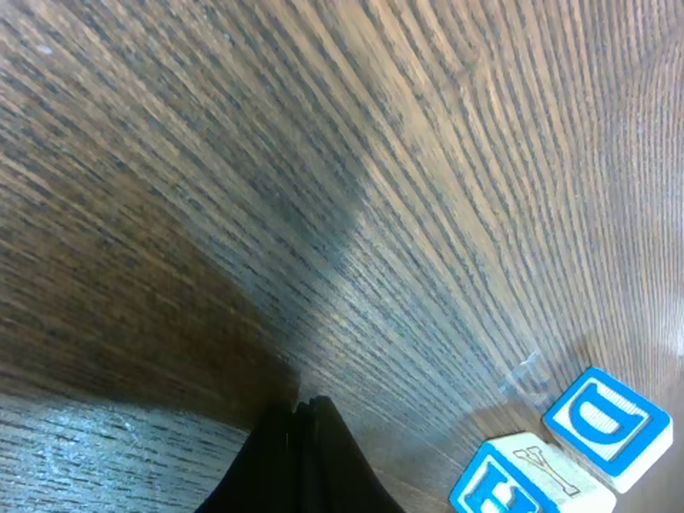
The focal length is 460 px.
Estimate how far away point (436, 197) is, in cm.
9.0
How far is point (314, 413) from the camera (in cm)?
8.4
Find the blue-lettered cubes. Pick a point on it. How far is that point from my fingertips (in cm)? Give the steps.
Where the fingertips would meet: pixel (296, 421), depth ≈ 9.5 cm
Blue-lettered cubes: pixel (604, 421), depth ≈ 16.6 cm
Forward = object depth - fingertip depth = 16.6 - 9.5 = 7.1 cm
Right of the fingertips ≈ 11.1 cm
Down from the fingertips ≈ 2.5 cm
Total distance = sqrt(forward^2 + right^2 + down^2) = sqrt(7.1^2 + 11.1^2 + 2.5^2) = 13.4 cm
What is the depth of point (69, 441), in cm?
7.4
